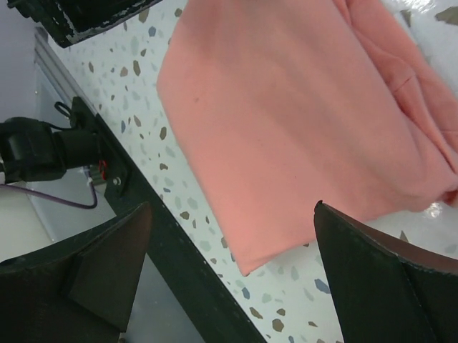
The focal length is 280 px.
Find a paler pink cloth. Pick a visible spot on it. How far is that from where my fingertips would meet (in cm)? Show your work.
Where the fingertips would meet: at (232, 209), depth ≈ 14.9 cm
Paler pink cloth: at (301, 103), depth ≈ 21.5 cm
Forward = object depth − fingertip depth = 21.5 − 14.9 = 6.6 cm
Right of the fingertips ≈ 5.3 cm
Down from the fingertips ≈ -7.4 cm
Straight-line distance = √(forward² + right² + down²) = √(6.6² + 5.3² + (-7.4)²) = 11.2 cm
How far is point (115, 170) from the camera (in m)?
0.461
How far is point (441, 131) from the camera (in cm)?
17.0
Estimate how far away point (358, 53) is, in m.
0.177
